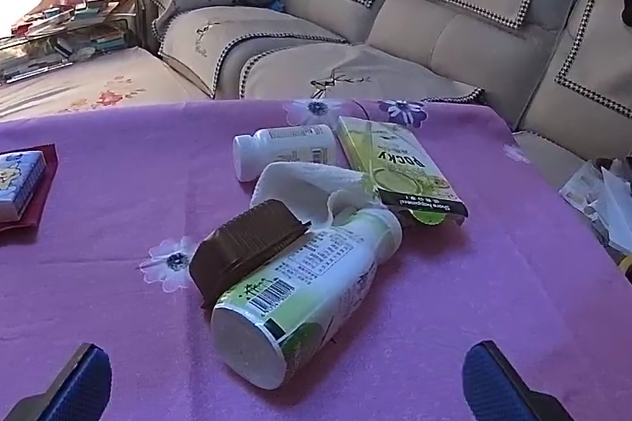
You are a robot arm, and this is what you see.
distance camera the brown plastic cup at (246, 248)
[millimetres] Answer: 237 millimetres
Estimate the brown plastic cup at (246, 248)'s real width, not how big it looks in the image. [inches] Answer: 1.2 inches
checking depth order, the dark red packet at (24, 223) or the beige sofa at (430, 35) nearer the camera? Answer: The dark red packet
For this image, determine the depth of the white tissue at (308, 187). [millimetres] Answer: 330 millimetres
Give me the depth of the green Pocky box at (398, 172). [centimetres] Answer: 35.5 centimetres
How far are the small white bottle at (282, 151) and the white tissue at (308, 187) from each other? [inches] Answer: 2.0 inches
